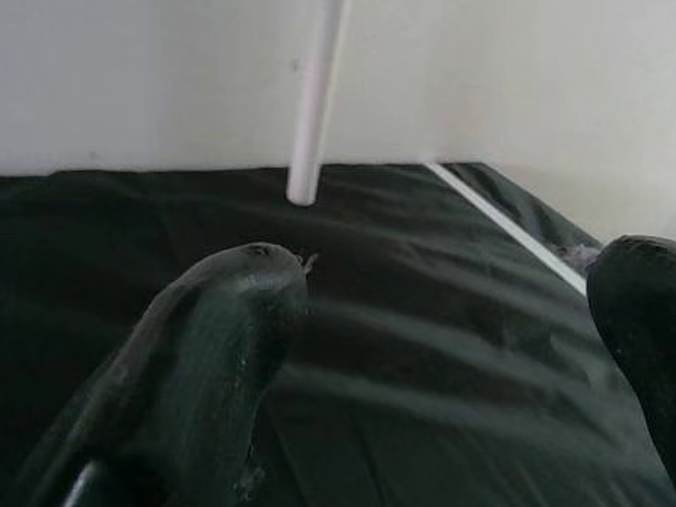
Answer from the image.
In camera coordinates, the white wall located at (576,56) has a depth of 75.1 centimetres.
Measured from the camera, pixel (198,281) is 7.9 centimetres away.
Pixel (571,109) is at a depth of 79.7 centimetres.
For pixel (133,356) versus pixel (593,98), the deeper object is pixel (593,98).
In the real scene, pixel (593,98) and pixel (571,109) are separated by 3.5 centimetres, point to point.
Pixel (542,60) sits 75.3 centimetres from the camera.
Relative to the camera, pixel (650,51) sits at a depth of 77.7 centimetres.
